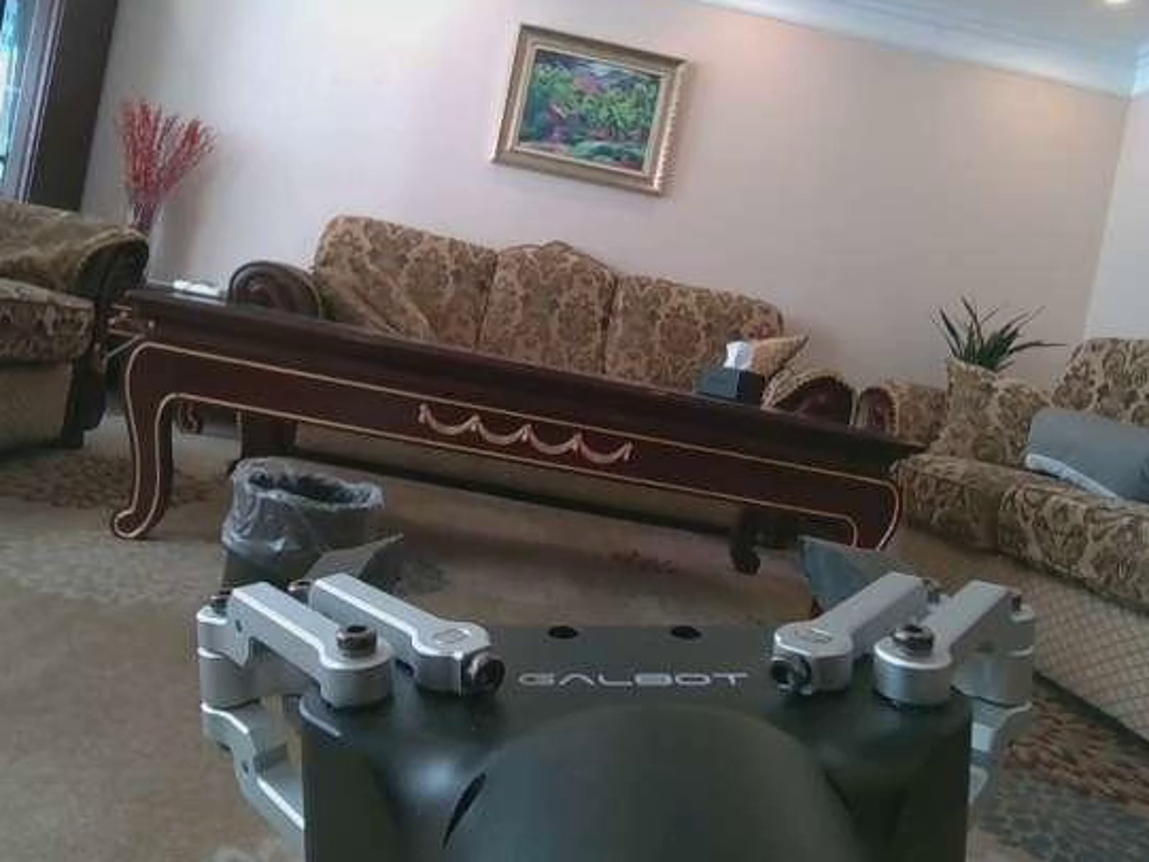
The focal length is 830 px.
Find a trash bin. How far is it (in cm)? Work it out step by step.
Location: (292, 514)
Endpoints: (224, 523), (379, 523)
Size in pixels = 379 - 224 = 155 px
Physical size ≈ 23.3 cm
Distance from the camera = focal length × physical size / size in pixels = 830 × 23.3 / 155 = 124.8 cm
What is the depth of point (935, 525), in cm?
229.2
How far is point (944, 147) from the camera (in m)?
3.980
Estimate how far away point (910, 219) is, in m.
3.968
